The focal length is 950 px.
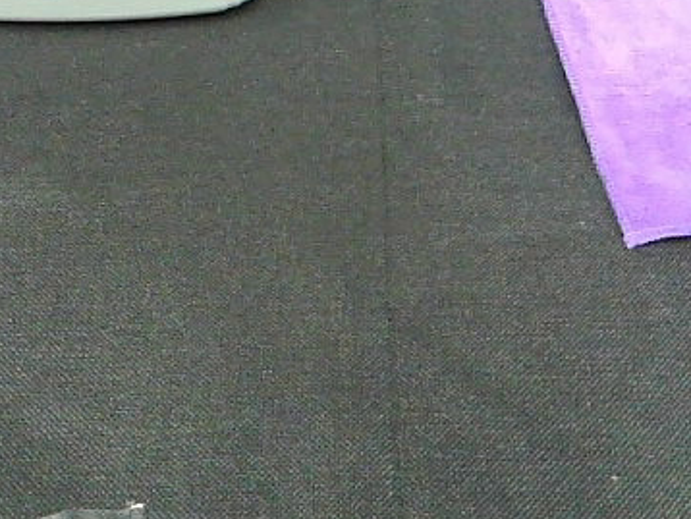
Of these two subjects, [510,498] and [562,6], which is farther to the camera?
[562,6]

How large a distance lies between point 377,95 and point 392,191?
0.055 meters

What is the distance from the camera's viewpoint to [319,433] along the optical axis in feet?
1.092

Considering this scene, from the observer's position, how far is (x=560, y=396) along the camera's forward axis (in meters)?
0.340

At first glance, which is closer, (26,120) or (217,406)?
(217,406)

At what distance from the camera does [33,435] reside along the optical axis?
334 millimetres

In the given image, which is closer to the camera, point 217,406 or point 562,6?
point 217,406

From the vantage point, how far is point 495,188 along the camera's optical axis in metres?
0.392

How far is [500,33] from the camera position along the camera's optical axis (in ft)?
1.456

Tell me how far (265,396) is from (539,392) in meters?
0.096

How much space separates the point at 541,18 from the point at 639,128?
78mm

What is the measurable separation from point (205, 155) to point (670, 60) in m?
0.217

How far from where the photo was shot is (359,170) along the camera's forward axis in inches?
15.67

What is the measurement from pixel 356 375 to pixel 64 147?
16.5cm

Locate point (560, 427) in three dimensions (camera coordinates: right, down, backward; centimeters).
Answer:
(7.4, 5.7, -33.4)

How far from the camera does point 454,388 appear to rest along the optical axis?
1.121 ft

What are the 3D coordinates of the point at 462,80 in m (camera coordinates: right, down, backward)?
(0.053, -0.082, -0.427)

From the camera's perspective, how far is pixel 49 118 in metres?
0.416

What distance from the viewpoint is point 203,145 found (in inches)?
15.99

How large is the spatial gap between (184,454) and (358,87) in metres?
0.182

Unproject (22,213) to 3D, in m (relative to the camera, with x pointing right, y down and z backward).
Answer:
(-0.131, -0.019, -0.387)
